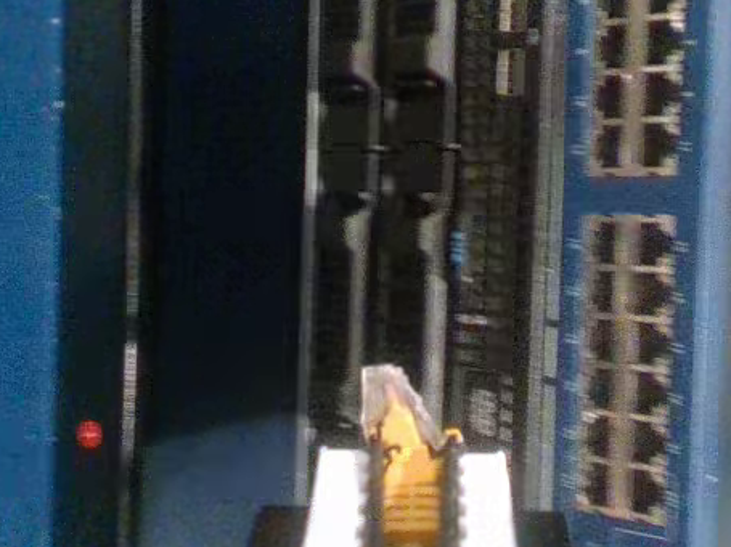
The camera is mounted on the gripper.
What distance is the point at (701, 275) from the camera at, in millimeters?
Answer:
Approx. 266 millimeters.
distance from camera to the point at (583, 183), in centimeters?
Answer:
Approx. 28.5 centimeters.
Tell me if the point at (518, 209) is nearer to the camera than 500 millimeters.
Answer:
Yes.
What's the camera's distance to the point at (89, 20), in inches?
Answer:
Approx. 16.1 inches.
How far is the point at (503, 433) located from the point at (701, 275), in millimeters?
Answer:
Approx. 74 millimeters.
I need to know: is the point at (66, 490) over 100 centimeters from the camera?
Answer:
No.
